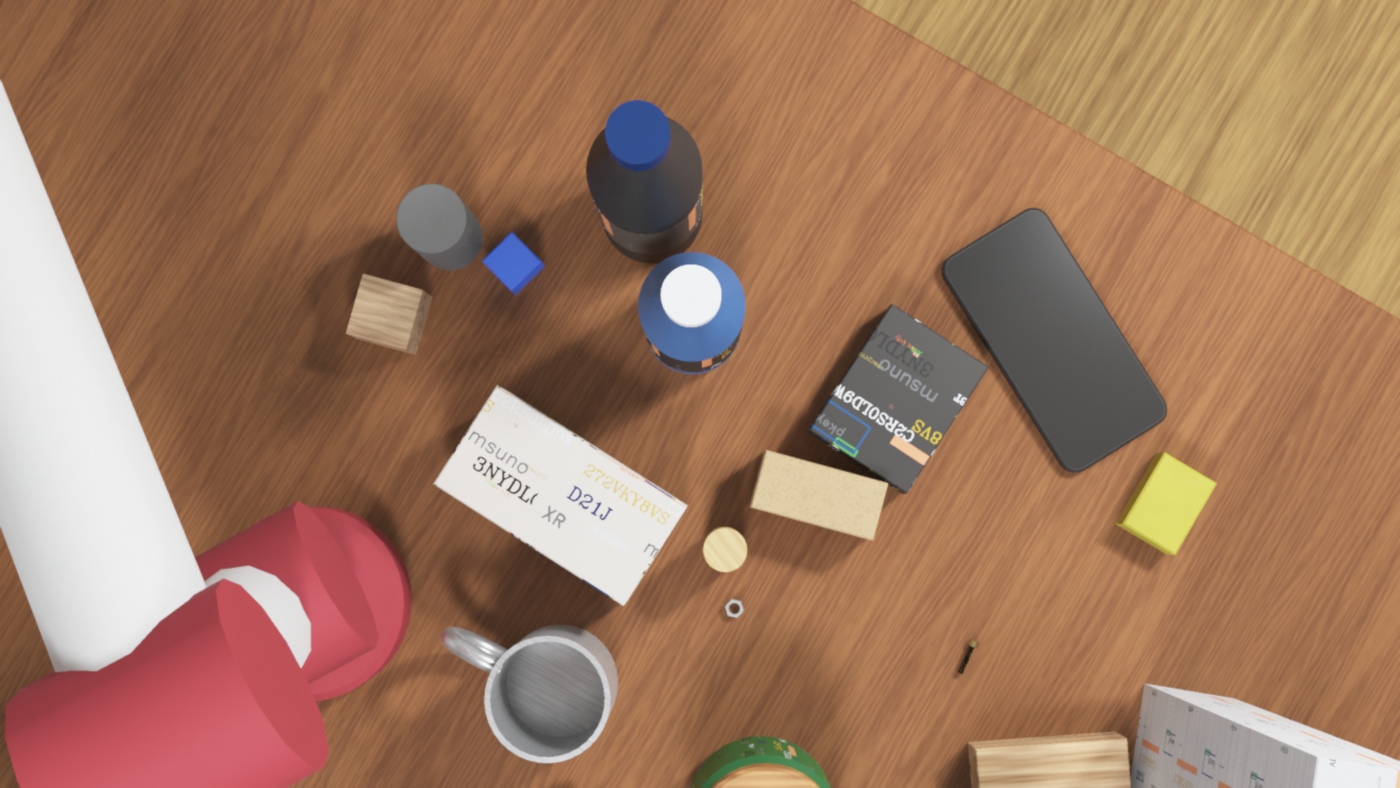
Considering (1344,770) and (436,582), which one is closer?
(1344,770)

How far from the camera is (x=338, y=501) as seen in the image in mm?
1026

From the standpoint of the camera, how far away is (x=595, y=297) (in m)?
1.03

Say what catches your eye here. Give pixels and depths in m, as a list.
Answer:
- phone (1054, 340): 1.023 m
- box (560, 495): 0.950 m

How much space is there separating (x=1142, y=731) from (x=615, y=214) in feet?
1.41

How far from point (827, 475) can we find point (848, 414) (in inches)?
1.52

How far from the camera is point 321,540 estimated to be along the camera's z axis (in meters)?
0.89

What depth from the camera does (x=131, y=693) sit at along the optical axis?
0.65 metres

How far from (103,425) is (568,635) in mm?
333

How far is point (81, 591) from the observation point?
669mm

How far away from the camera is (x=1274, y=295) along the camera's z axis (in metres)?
1.03

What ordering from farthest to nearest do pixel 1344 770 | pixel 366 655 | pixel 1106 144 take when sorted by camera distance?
pixel 1106 144, pixel 366 655, pixel 1344 770

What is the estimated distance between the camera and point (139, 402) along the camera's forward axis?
3.379ft

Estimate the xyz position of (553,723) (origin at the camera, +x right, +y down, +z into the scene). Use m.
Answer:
(-0.085, 0.191, 1.014)

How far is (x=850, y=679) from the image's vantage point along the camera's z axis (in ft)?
3.35

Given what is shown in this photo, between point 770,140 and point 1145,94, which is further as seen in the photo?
point 1145,94

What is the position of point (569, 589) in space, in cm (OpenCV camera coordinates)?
(-7.6, 11.5, 102.3)

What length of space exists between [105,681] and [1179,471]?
0.61 meters
